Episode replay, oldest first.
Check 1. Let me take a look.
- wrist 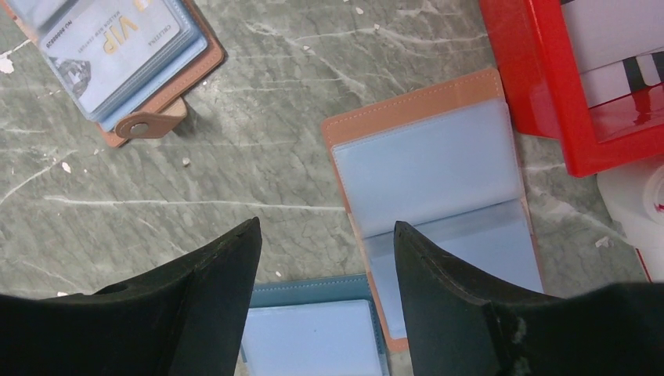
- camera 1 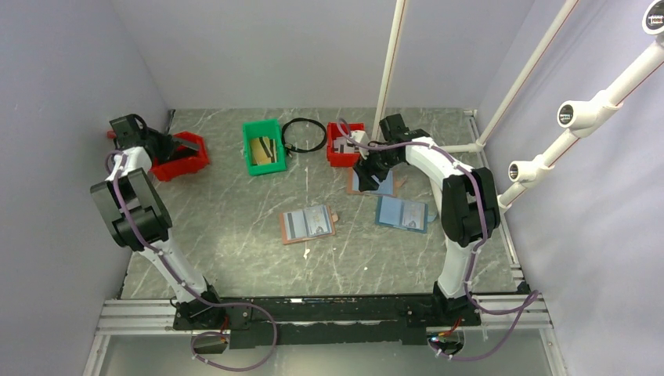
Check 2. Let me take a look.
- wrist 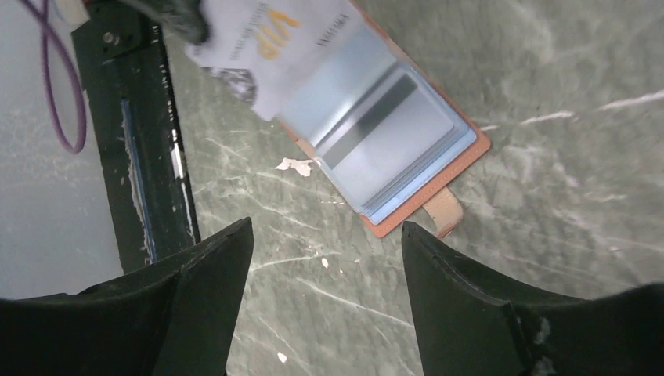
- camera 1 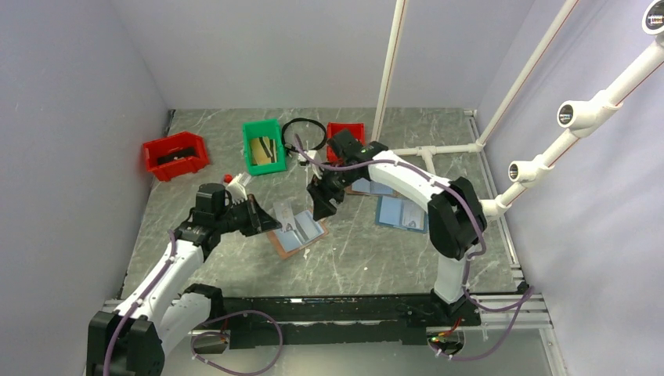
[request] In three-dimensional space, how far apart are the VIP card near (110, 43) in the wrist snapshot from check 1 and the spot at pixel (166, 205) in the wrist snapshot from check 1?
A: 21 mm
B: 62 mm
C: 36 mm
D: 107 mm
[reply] D
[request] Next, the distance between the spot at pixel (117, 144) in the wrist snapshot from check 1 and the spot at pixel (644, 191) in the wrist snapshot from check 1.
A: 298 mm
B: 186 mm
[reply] A
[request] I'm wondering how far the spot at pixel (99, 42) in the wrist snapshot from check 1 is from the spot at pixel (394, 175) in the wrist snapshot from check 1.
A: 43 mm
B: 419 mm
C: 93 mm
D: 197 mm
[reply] D
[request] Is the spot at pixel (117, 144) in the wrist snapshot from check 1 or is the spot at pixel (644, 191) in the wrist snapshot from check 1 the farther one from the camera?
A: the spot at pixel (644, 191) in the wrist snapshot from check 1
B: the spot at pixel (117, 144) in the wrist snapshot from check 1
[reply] B
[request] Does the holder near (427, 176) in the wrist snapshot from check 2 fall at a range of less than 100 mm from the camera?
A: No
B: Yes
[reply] A
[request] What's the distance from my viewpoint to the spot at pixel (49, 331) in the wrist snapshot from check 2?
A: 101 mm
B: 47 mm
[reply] B
